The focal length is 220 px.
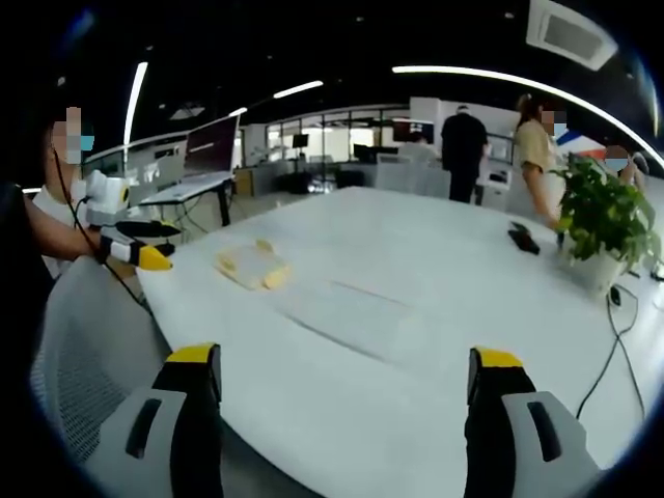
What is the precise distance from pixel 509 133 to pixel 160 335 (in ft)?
20.609

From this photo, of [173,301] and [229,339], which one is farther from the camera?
[173,301]

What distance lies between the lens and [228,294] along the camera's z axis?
335 mm

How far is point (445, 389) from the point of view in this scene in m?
0.180

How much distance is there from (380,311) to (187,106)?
20.058 feet

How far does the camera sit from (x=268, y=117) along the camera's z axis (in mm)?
5463

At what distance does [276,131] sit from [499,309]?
667.3 centimetres

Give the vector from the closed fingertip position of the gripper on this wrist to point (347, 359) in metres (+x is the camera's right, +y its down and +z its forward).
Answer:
(-0.005, 0.067, 0.102)

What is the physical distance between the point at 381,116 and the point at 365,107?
50.8 centimetres

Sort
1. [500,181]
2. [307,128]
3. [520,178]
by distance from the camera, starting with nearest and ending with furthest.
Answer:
1. [520,178]
2. [500,181]
3. [307,128]

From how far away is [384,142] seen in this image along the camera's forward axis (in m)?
5.524

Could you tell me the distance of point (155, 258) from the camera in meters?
0.201

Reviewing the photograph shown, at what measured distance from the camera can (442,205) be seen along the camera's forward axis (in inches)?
34.77

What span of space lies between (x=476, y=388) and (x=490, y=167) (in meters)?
5.868

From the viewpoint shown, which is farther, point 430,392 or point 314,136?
point 314,136

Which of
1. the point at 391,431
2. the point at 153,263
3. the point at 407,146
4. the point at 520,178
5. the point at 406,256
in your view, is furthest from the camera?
the point at 407,146

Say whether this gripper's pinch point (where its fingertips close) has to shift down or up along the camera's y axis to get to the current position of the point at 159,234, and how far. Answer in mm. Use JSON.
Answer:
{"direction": "up", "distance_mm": 85}

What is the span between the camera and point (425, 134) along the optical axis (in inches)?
113.36

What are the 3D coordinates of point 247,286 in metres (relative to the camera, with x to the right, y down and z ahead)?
(-0.162, 0.060, 0.352)

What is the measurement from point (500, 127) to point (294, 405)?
20.264 ft

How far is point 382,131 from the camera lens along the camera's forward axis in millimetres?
5307

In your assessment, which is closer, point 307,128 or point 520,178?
point 520,178

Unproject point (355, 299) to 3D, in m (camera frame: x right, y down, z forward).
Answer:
(0.021, 0.072, 0.329)

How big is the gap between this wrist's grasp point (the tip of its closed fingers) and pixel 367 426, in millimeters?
108

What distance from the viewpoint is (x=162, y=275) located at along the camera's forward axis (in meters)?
0.378

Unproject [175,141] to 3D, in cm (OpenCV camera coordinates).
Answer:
(-496.2, -331.7, 456.5)

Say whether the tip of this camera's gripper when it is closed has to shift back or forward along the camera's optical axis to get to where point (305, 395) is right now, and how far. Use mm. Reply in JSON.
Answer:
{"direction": "forward", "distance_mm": 57}
